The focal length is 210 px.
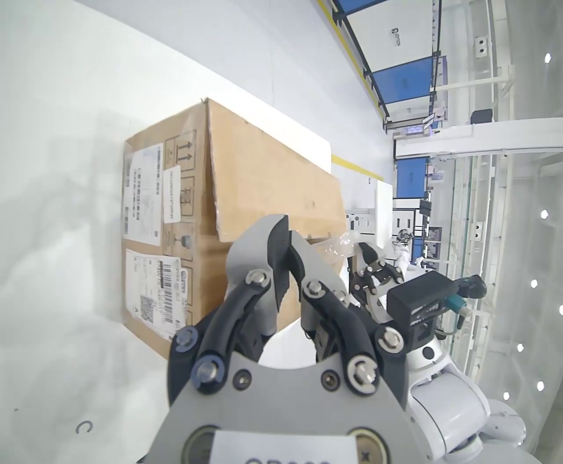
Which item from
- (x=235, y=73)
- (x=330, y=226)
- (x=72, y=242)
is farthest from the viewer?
(x=235, y=73)

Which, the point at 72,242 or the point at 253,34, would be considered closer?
the point at 72,242

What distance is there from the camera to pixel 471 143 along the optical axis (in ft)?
15.209

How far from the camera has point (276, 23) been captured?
1.436m

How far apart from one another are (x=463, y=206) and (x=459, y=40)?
3852mm

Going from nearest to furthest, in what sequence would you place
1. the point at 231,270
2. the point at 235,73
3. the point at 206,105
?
1. the point at 231,270
2. the point at 206,105
3. the point at 235,73

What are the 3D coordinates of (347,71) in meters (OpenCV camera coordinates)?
(0.791, -2.137, 2.701)

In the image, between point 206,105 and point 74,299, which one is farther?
point 74,299

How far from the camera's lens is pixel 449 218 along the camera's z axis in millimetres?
5688

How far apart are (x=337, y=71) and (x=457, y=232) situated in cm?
547.0

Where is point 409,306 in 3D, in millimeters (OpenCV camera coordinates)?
(114, 70, 193)

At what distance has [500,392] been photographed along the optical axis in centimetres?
484.1

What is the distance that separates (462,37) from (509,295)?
6.102 m

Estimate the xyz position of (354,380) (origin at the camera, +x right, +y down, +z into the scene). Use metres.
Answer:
(0.018, 0.041, 0.056)

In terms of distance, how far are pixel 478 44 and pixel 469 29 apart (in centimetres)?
41.6

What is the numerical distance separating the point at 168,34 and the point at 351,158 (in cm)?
271.3

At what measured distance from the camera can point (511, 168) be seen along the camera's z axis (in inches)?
189.24

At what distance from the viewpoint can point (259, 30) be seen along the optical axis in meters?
1.292

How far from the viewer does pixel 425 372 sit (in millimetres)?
243

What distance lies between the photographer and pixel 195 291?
0.172 meters

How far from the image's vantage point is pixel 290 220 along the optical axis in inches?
9.74

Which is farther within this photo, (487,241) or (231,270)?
(487,241)

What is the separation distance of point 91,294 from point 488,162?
7509 millimetres
